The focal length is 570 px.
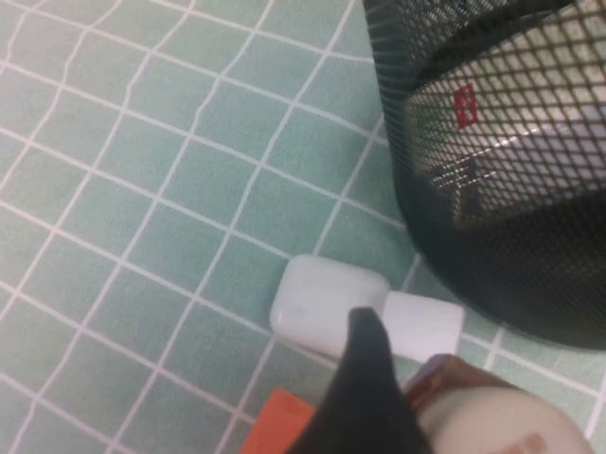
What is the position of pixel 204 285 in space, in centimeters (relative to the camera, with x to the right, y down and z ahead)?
(-4.4, 2.1, 26.2)

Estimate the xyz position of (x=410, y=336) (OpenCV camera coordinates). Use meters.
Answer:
(0.040, 0.036, 0.213)

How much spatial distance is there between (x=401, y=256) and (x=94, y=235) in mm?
148

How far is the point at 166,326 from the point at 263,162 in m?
0.088

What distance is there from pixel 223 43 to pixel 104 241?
11.5 cm

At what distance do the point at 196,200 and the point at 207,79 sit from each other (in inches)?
2.49

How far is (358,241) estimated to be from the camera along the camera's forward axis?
0.823 ft

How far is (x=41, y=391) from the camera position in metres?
0.266

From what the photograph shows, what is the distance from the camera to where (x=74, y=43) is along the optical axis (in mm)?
314

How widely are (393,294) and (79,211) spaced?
163 millimetres

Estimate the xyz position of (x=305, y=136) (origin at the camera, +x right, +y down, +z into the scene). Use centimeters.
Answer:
(0.2, -4.8, 26.9)

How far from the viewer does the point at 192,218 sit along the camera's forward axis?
0.891ft

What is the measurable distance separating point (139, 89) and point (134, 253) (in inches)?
3.41

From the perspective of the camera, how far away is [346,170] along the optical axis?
26.1 cm

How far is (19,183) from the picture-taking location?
0.298 m

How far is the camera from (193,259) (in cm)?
26.6

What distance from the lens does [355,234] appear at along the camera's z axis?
252mm

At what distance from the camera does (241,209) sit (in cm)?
26.7
